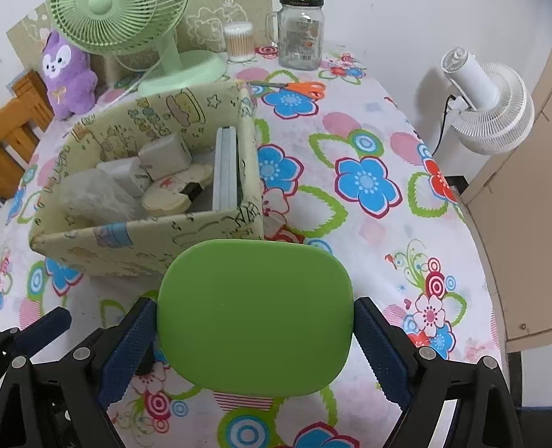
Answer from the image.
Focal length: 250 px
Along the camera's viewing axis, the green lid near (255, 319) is 10.4 cm out.
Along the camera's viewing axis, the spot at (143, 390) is 16.9 cm out.
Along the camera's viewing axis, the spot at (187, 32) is 39.0 cm out.
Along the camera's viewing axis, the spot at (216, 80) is 37.7 cm out.
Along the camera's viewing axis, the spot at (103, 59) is 37.1 cm out.
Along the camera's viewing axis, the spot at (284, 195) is 26.3 cm out.
